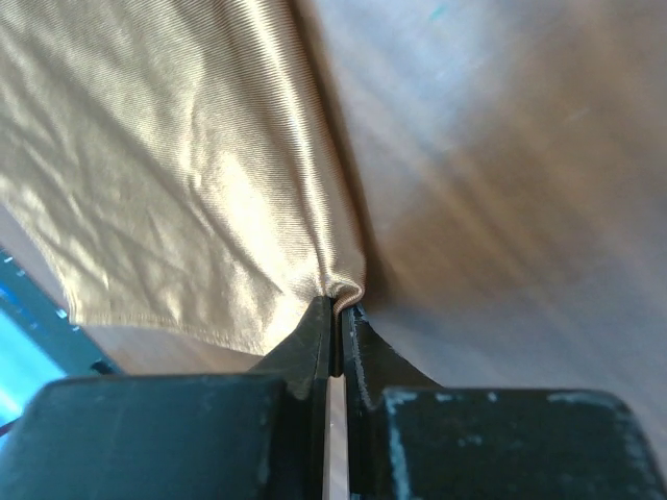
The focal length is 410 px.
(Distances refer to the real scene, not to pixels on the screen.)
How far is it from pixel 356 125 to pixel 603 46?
0.057 meters

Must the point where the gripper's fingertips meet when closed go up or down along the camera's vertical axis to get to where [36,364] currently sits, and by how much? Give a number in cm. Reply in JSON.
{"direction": "down", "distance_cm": 9.8}

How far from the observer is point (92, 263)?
232mm

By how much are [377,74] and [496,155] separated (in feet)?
0.115

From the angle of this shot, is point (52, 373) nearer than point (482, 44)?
No

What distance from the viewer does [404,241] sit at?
124mm

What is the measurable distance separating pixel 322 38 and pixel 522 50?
4.8cm

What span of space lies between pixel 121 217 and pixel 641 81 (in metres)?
0.198

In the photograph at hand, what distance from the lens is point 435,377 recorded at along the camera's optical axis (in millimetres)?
151

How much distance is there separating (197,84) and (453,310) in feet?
0.355

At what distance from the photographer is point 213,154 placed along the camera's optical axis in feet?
0.458

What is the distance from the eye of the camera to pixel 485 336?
0.424ft

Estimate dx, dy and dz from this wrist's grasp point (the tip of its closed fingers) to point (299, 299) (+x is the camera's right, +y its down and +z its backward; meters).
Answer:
(-0.014, -0.002, 0.001)

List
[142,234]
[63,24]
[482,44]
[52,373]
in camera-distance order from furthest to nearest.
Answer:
[52,373] → [142,234] → [63,24] → [482,44]

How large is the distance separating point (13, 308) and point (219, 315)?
29.8 cm

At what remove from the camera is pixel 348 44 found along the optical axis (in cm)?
10.0

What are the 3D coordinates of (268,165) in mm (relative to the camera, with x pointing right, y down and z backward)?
(-23, -28, -128)

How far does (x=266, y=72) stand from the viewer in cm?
11.3

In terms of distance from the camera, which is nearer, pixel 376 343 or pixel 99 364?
pixel 376 343

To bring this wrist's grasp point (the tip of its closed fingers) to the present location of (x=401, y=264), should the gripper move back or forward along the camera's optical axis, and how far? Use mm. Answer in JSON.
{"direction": "back", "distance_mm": 20}

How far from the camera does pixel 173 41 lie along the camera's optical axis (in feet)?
0.409

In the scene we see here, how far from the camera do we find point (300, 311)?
0.153m

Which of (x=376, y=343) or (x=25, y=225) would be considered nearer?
(x=376, y=343)

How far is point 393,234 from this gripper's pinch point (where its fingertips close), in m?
0.039

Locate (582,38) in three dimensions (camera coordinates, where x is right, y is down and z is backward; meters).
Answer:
(0.046, -0.042, -0.078)

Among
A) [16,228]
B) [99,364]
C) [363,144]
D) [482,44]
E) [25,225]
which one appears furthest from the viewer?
[99,364]

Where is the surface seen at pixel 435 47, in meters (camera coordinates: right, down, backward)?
(0.021, -0.047, -0.091)
